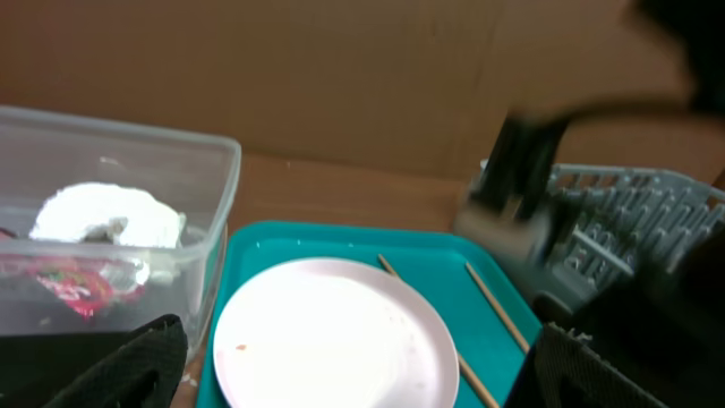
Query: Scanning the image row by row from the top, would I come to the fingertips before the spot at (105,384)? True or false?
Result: True.
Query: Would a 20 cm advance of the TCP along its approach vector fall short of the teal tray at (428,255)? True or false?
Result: True.
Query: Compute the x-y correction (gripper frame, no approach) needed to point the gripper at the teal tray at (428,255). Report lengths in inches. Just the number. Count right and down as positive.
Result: +3.1, +7.0
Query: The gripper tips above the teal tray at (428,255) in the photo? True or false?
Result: False.
